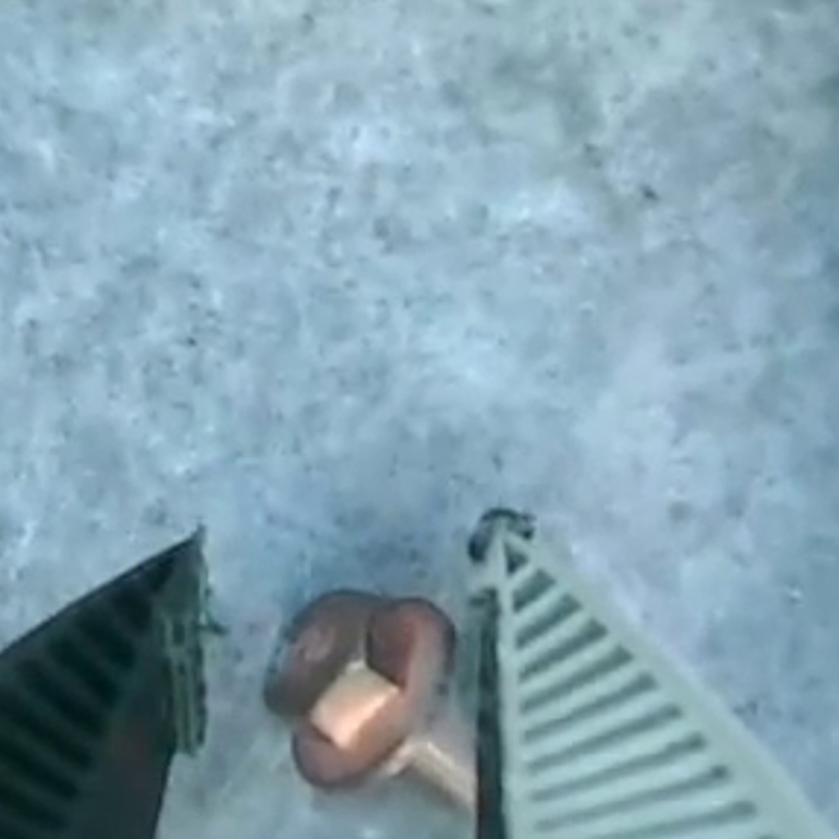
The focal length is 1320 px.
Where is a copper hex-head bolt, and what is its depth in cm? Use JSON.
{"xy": [356, 682], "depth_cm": 12.4}
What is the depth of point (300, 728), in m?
0.126
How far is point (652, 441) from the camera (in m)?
0.131
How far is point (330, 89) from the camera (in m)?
0.120
